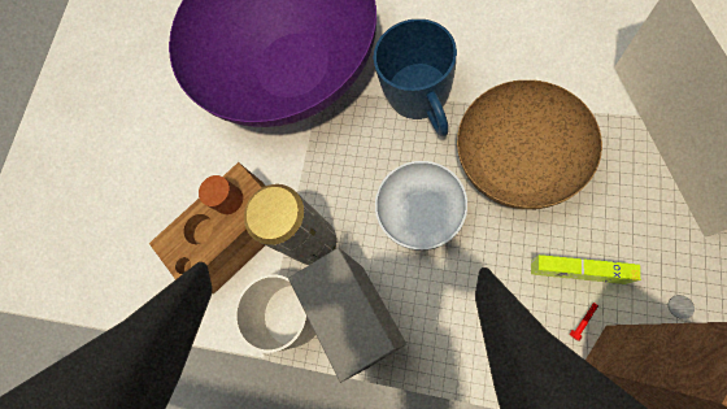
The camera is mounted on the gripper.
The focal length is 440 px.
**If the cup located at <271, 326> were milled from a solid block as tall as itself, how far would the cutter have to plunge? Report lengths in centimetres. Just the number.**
6.5

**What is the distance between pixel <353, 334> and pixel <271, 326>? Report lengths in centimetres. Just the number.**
16.4

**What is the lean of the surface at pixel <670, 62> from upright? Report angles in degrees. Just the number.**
0

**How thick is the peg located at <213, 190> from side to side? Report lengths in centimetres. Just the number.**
3.1

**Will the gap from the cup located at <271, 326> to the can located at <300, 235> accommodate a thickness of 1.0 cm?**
Yep.

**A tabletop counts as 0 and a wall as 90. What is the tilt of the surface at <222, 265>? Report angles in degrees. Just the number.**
90

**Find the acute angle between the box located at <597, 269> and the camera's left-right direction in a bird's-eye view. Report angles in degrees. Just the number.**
7

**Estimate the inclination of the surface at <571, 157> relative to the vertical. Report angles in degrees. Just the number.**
48

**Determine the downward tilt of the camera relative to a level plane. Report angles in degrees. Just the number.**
72

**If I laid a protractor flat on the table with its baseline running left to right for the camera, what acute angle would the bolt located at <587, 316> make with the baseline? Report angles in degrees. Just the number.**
52

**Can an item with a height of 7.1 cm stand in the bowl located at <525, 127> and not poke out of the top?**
Nope.

